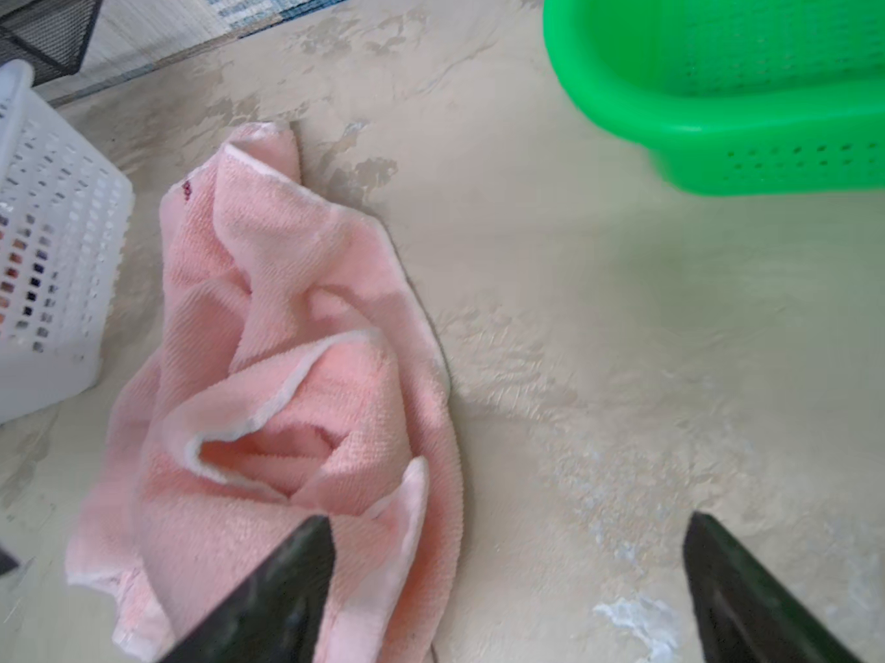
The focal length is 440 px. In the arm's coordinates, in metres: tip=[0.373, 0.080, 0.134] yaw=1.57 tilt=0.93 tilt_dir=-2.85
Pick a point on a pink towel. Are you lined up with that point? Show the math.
Pink towel: at (269, 316)
Going straight down, the gripper lands at: (597, 520)
Error right in the picture ~ -0.166 m
Error up in the picture ~ 0.097 m
Picture right, in the arm's axes = (cos(yaw), sin(yaw)) = (cos(1.57), sin(1.57)) = (0.001, 1.000)
Picture up, in the arm's axes = (-sin(yaw), cos(yaw)) = (-1.000, 0.001)
Move = error right * picture right + error up * picture up = -0.166 * (0.001, 1.000) + 0.097 * (-1.000, 0.001) = (-0.097, -0.166) m
New position = tip + move = (0.373, 0.080) + (-0.097, -0.166) = (0.276, -0.086) m
Distance to move = sqrt((-0.097)**2 + (-0.166)**2) = 0.192 m
Lined up (within 0.02 m)? 0.192 >= 0.02, so no
